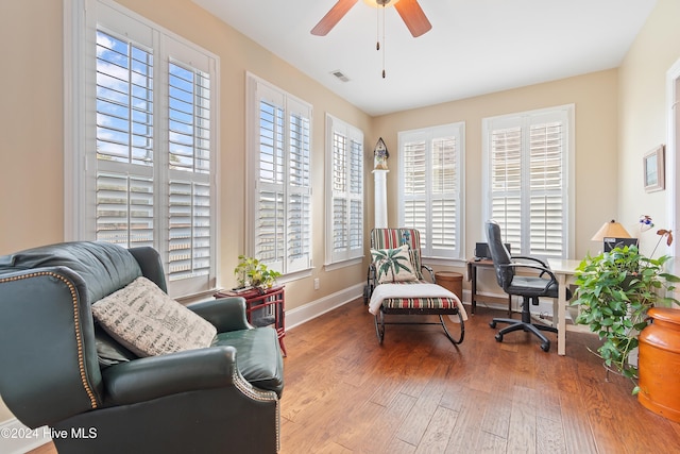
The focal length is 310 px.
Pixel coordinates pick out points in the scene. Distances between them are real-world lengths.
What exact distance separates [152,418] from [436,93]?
4.12m

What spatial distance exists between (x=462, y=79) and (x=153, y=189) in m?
3.34

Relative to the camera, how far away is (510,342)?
9.25 ft

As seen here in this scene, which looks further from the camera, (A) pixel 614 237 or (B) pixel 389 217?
(B) pixel 389 217

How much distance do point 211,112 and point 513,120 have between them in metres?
3.45

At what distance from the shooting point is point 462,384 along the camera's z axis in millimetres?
2115

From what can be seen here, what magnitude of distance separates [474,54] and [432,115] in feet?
4.33

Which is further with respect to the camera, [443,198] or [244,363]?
[443,198]

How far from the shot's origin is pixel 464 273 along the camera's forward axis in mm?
4105

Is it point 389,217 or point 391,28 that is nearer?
point 391,28

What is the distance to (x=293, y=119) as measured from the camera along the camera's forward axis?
3219 millimetres

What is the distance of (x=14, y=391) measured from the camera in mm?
954

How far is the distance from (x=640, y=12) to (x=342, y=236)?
11.0ft

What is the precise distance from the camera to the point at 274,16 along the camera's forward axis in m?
2.42

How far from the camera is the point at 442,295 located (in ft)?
9.03

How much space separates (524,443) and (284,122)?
303 cm

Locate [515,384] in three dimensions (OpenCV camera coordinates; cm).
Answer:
(121, 108, 211)

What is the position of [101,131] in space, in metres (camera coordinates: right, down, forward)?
(-1.40, -0.56, 1.79)

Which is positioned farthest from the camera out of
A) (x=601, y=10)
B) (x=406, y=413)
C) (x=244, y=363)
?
(x=601, y=10)

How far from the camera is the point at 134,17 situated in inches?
76.1

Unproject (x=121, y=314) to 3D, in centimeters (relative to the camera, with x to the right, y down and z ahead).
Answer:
(-91, 36, 128)

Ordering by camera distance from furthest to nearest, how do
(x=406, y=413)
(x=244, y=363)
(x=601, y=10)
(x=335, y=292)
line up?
(x=335, y=292) > (x=601, y=10) > (x=406, y=413) > (x=244, y=363)

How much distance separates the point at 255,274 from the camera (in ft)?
8.15
